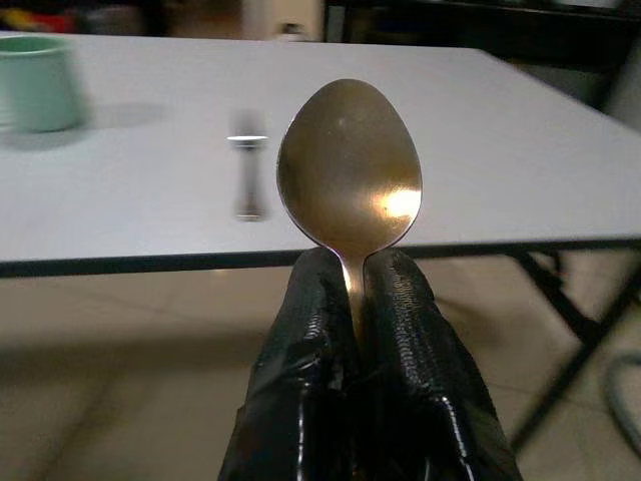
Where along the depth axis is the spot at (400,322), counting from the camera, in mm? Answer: About 67 mm.
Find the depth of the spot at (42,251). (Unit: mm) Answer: Roughly 273 mm from the viewpoint.
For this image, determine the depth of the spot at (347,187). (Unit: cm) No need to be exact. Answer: 12 cm.
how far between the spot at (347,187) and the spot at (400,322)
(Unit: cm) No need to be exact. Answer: roughly 6 cm
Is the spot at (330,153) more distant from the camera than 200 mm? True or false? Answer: False.
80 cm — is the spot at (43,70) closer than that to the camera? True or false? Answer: True.
